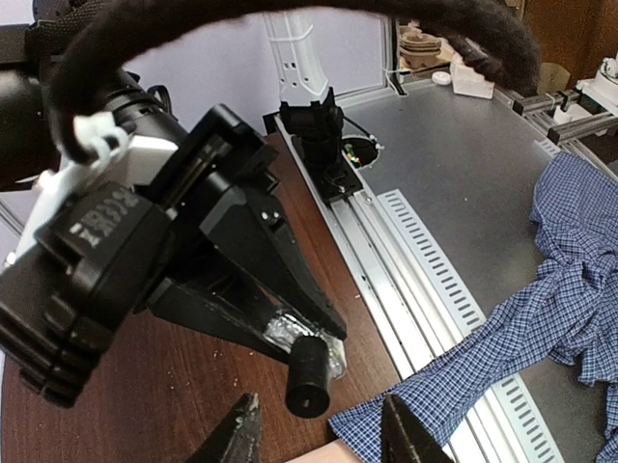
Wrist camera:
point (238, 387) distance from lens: 36.0cm.
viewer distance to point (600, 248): 32.3cm.
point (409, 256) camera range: 43.1cm.
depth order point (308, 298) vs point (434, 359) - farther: Point (434, 359).
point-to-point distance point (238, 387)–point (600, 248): 50.4cm.
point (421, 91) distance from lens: 68.1cm.
